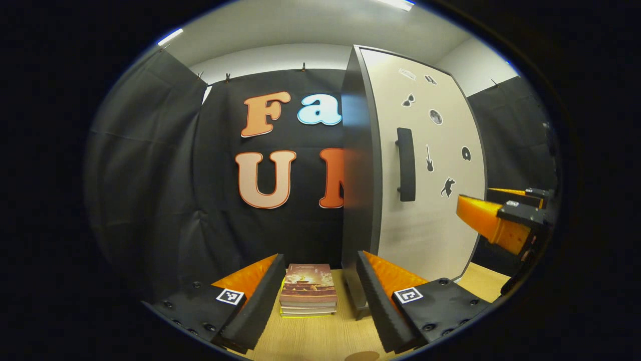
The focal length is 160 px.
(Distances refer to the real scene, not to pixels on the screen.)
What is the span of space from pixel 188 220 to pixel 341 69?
1361mm

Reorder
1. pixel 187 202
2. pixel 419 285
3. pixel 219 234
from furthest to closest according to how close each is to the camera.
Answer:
pixel 219 234
pixel 187 202
pixel 419 285

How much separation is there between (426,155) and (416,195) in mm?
103

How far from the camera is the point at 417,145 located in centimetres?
28.8

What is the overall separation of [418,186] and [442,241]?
0.19 metres

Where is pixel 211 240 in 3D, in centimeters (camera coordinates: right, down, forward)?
(-59.6, 36.4, 69.0)

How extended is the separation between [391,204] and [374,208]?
0.04 m

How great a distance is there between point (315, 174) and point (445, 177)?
567 mm

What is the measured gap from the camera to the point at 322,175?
0.76 metres

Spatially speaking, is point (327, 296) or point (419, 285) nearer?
point (419, 285)

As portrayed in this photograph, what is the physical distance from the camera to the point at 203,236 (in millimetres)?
655

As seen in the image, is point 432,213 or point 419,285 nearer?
point 419,285

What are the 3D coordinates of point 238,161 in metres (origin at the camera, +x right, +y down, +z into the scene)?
(-0.422, -0.130, 0.755)

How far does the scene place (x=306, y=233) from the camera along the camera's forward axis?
747 millimetres

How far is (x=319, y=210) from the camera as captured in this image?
0.75 metres

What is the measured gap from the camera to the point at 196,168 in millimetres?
678

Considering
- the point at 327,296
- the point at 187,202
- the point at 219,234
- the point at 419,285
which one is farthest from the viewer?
the point at 219,234

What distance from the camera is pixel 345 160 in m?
0.59

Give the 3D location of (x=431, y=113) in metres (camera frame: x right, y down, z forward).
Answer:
(0.280, -0.197, 0.288)

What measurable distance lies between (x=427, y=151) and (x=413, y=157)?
7.3 cm

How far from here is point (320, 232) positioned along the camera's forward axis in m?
0.75

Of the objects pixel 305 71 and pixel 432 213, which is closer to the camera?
pixel 432 213

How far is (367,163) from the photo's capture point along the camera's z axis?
326mm
